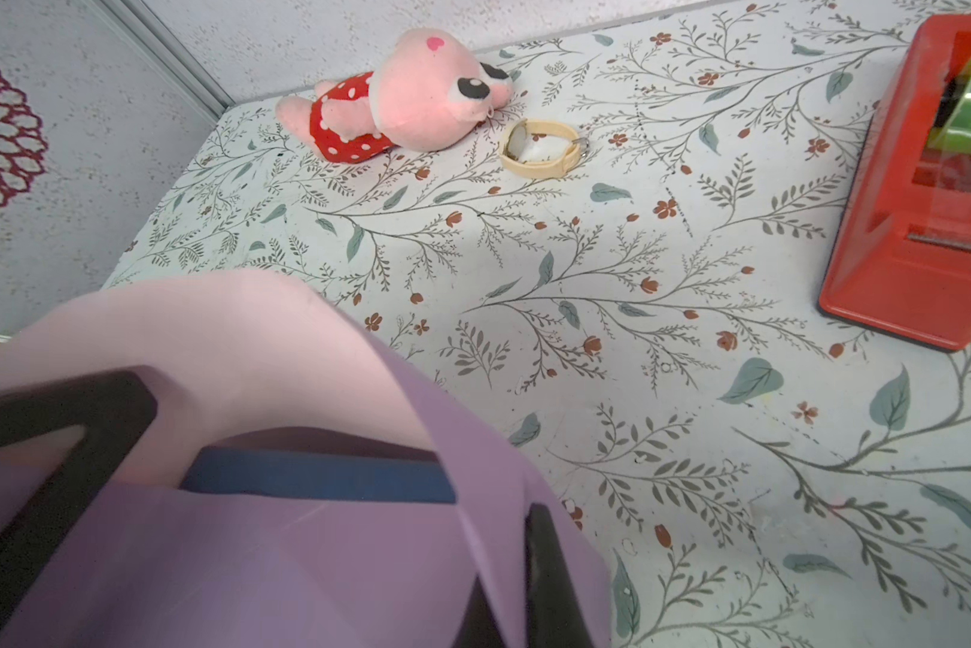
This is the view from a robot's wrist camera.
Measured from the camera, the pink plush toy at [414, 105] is 33.0 centimetres away.
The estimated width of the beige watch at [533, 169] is 6.8 centimetres.
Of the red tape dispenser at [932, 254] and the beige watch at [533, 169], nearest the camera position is the red tape dispenser.
